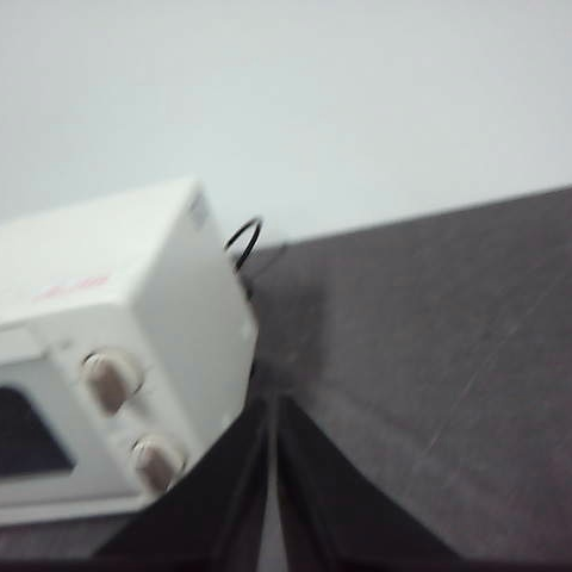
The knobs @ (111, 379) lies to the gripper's left.
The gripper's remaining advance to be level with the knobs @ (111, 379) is 17 cm.
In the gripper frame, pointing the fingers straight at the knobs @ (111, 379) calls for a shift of 9 cm to the left and 9 cm down.
